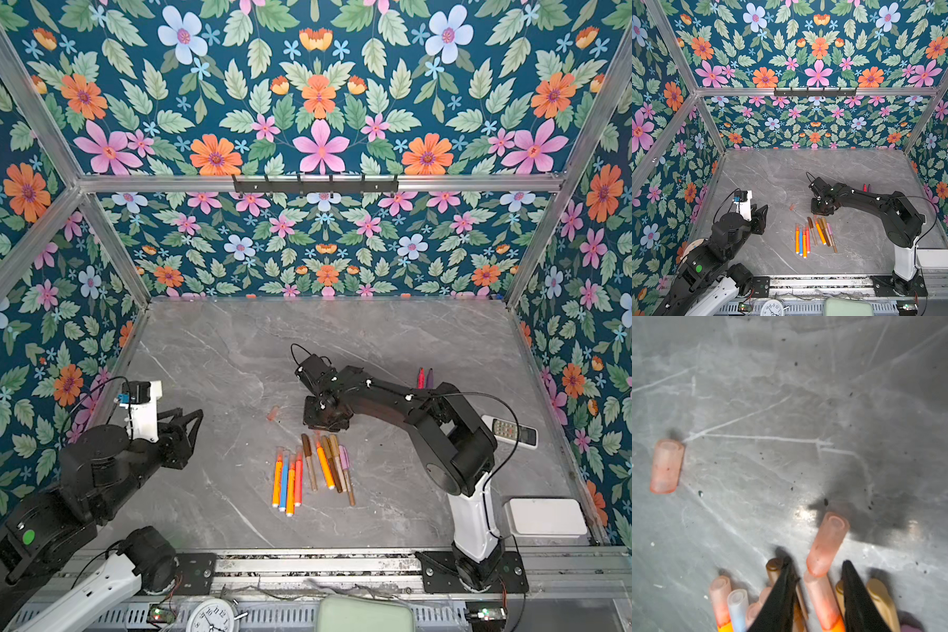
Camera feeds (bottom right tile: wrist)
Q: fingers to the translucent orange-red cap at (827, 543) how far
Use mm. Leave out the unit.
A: 15
